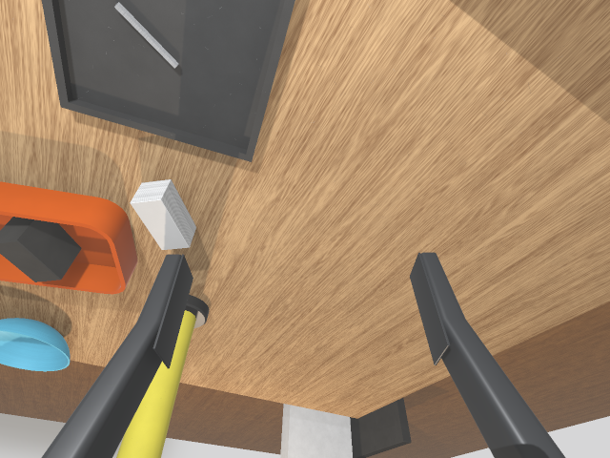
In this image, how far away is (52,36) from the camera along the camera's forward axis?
29.2cm

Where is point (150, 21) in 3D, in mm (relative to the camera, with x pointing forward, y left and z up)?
(290, 133, 178)

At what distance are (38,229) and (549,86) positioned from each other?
60.2 centimetres

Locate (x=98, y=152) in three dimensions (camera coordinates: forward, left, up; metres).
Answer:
(0.387, 0.236, 0.088)

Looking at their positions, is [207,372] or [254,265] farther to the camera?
[207,372]

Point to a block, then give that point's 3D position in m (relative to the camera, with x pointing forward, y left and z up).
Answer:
(164, 214), at (0.400, 0.166, 0.017)

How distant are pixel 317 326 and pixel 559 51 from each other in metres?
0.535

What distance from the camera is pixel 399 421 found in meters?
2.390

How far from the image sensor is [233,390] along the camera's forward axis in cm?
89.8

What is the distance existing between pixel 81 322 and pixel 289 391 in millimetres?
523

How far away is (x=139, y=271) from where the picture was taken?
1.778ft

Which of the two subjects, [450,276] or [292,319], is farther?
[292,319]

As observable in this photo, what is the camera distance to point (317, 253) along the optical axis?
0.503 meters

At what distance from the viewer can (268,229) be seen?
47.0 centimetres

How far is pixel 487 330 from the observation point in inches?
25.75

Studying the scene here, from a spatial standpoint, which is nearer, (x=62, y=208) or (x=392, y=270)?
(x=62, y=208)

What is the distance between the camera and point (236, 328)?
66.6 centimetres

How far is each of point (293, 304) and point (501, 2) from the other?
0.491m

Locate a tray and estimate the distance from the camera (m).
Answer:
(162, 94), 0.336 m

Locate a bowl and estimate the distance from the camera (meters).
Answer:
(31,348), 0.708 meters
